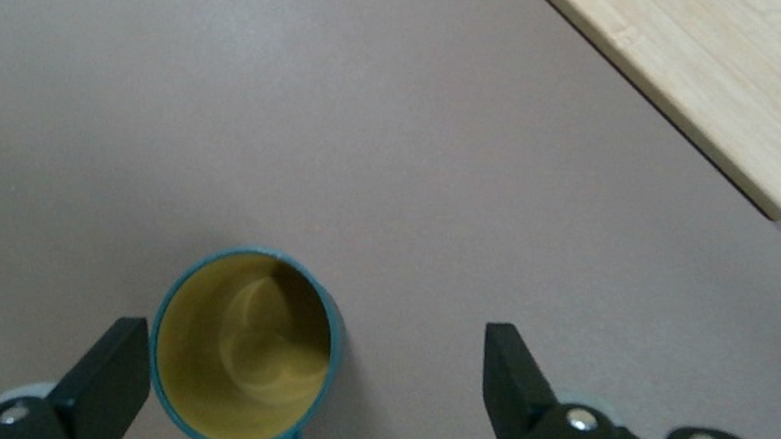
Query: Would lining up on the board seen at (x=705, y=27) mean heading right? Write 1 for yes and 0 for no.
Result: 1
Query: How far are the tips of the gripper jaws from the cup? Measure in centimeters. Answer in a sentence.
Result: It measures 18.9 cm.
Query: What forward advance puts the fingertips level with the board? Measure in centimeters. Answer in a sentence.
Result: The board is 21.1 cm ahead.
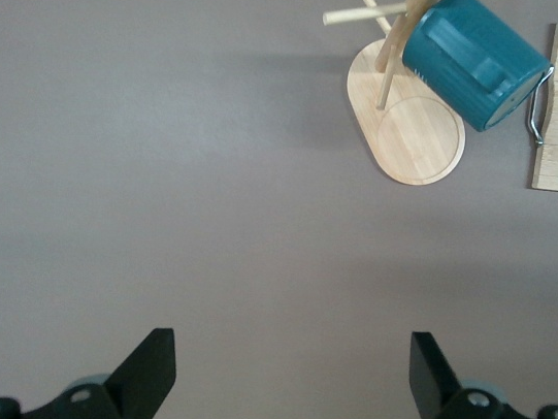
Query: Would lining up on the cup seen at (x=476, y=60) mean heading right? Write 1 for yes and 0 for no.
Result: 1
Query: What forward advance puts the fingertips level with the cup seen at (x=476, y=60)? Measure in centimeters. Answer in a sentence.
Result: The cup seen at (x=476, y=60) is 15.8 cm ahead.
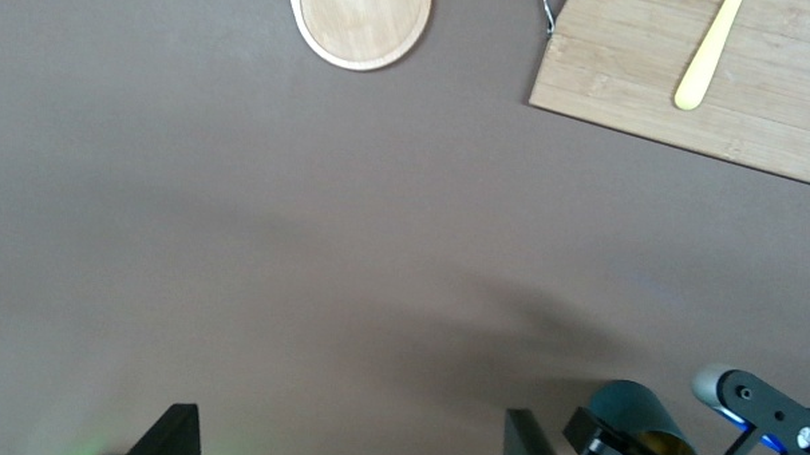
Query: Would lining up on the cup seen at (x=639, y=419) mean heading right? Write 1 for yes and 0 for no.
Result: 1
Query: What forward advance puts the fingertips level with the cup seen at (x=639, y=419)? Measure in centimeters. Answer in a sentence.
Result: The cup seen at (x=639, y=419) is 29.9 cm ahead.
